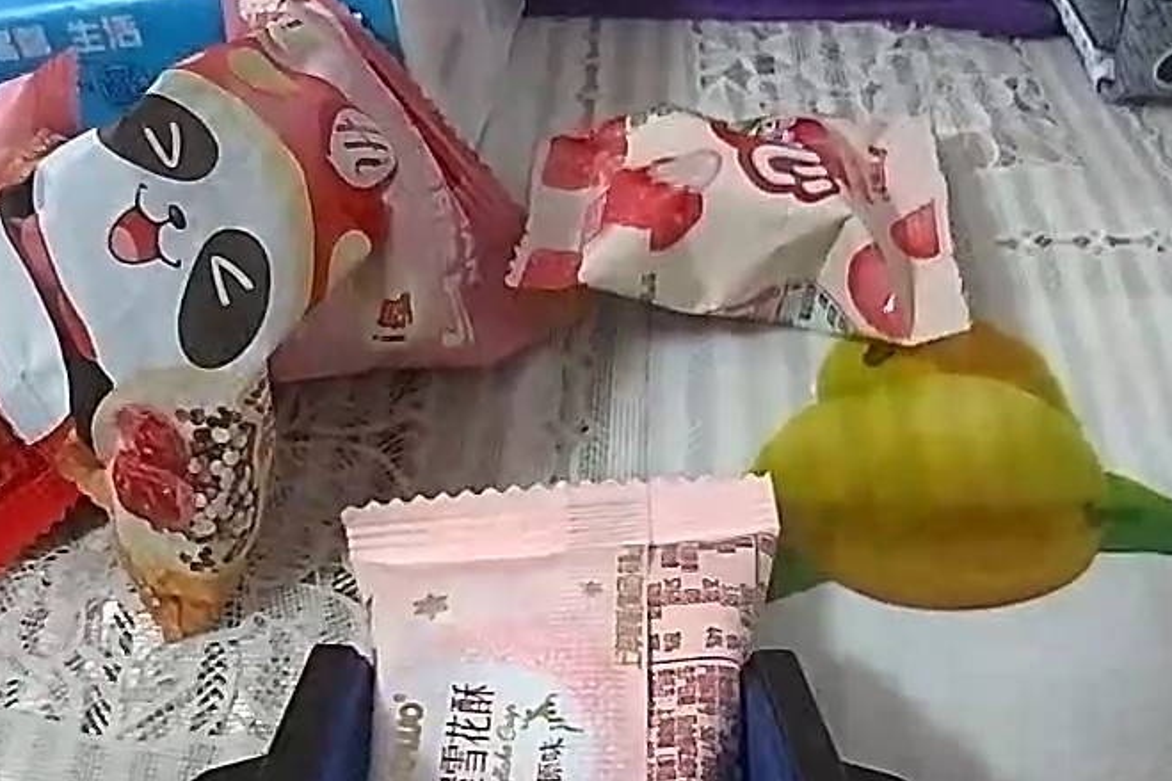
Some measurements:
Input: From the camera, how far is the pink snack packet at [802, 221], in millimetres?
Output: About 157 mm.
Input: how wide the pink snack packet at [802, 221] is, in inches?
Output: I'd put it at 1.2 in.
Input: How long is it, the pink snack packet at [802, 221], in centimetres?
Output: 6.8 cm end to end.
